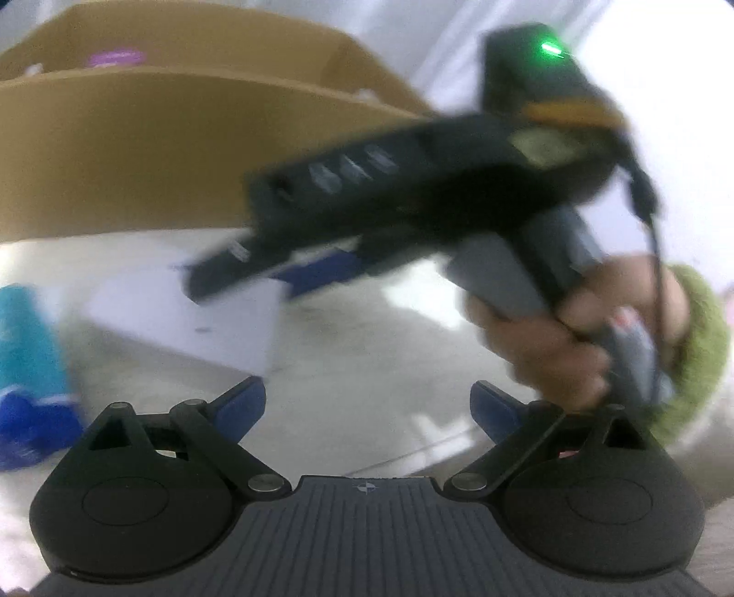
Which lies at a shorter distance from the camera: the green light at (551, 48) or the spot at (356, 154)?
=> The spot at (356, 154) is nearer the lens.
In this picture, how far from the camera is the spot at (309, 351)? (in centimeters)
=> About 26.6 cm from the camera.
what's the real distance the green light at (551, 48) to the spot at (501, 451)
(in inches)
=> My estimate is 8.3 in.
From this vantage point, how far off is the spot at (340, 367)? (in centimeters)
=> Somewhere near 27.0 cm.
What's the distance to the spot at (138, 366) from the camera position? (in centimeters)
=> 18.9 cm or so.
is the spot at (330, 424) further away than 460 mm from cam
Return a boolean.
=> false
